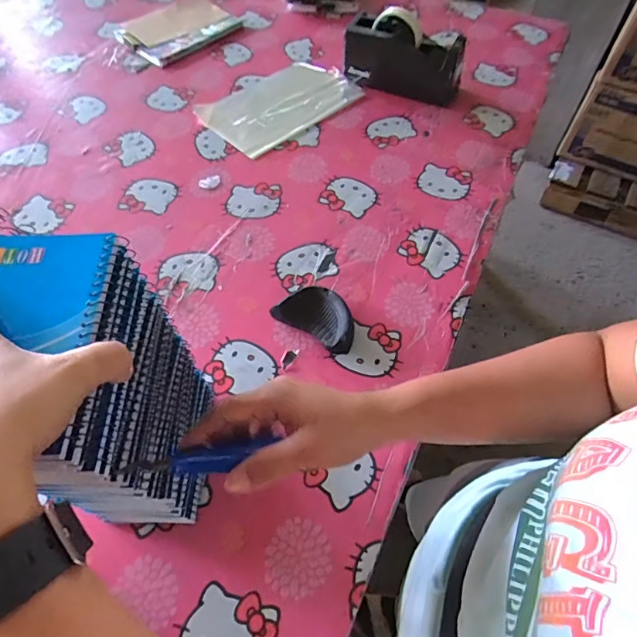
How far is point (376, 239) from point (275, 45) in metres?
0.553

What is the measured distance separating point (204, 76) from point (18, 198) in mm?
400

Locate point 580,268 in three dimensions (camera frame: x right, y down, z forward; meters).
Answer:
(0.944, -0.179, 1.652)

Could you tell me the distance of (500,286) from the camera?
159.0 centimetres

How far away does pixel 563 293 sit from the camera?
163.0 centimetres

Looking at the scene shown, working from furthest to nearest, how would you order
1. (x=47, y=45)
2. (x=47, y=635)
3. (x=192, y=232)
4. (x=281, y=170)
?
(x=47, y=45) → (x=281, y=170) → (x=192, y=232) → (x=47, y=635)

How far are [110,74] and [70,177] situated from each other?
0.966 feet

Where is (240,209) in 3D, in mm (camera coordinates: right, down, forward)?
(-116, -161, 680)

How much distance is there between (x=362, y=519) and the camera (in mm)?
460

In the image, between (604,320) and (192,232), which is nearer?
(192,232)

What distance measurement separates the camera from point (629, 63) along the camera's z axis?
1460mm

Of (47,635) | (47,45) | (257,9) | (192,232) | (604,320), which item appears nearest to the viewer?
(47,635)

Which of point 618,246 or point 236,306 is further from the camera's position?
point 618,246

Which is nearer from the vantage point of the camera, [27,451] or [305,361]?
[27,451]

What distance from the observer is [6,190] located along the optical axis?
0.701m

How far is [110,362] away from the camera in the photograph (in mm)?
233

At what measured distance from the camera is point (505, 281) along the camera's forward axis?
1604 millimetres

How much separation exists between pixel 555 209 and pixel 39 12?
175.4 cm

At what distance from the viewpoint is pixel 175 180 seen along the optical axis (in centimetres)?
71.4

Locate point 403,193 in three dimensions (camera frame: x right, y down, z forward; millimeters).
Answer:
(129, -189, 694)

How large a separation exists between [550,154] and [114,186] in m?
1.778

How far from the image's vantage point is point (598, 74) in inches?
61.44

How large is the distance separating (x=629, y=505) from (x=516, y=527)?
0.302 ft
